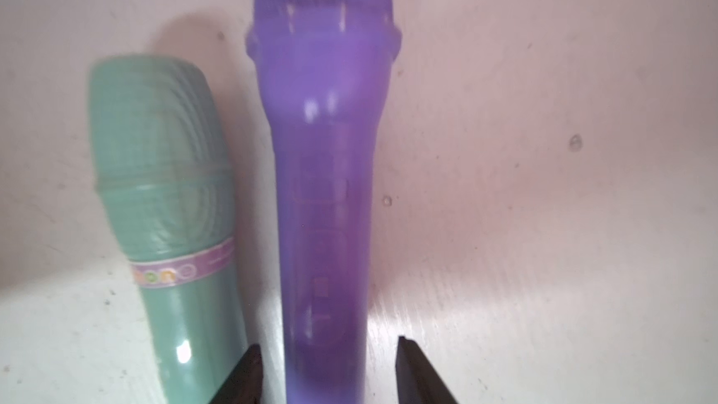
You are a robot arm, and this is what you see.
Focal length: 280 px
The lateral and vertical move bringing the gripper in line with the green microphone near (160, 155) is 5.4 cm left and 6.1 cm up.
To be in line with the purple microphone near (323, 37), the fingertips should slide 0.2 cm left.
The purple microphone near (323, 37) lies at roughly 7.4 cm from the camera.
The gripper's remaining advance to be level with the green microphone near (160, 155) is 2.1 cm.
In the wrist camera image, the vertical offset of the purple microphone near (323, 37) from the gripper's pointing line is 9.1 cm up.
